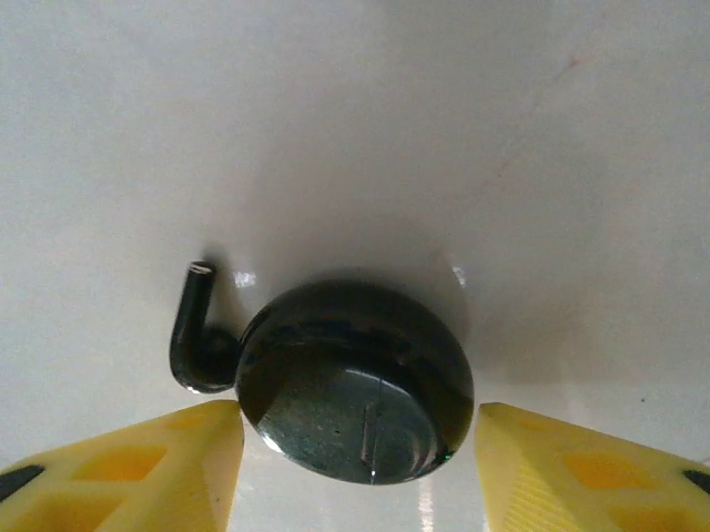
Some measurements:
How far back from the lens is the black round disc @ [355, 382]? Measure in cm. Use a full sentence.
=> Relative to the camera, the black round disc @ [355, 382] sits at a depth of 7.8cm.
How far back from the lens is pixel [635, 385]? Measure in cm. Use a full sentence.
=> Relative to the camera, pixel [635, 385] sits at a depth of 9.2cm.
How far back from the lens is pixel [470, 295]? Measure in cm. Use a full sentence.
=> Relative to the camera, pixel [470, 295] sits at a depth of 8.7cm.
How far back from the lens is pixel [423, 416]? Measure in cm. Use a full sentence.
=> Relative to the camera, pixel [423, 416] sits at a depth of 7.9cm.
